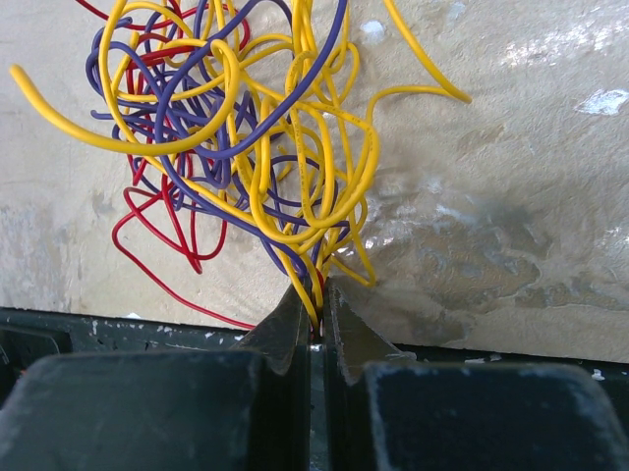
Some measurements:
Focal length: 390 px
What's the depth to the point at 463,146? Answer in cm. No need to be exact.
It's roughly 12 centimetres from the lens.

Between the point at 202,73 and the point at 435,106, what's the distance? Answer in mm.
That's roughly 89 millimetres.

